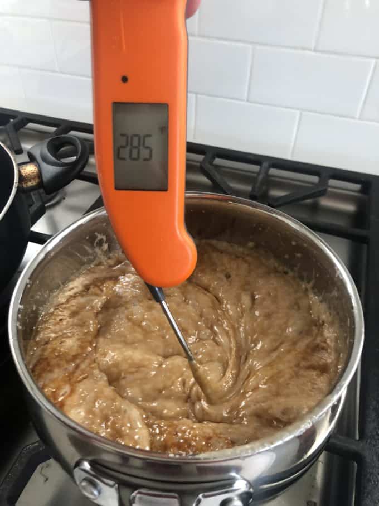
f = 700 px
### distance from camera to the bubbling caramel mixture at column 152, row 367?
~0.383 meters.

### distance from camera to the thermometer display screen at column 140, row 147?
~0.321 meters.

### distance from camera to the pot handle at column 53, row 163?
~0.422 meters.

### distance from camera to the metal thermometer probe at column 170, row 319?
~0.373 meters.

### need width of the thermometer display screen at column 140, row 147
~0.025 meters.

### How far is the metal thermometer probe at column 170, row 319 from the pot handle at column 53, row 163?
~0.125 meters.

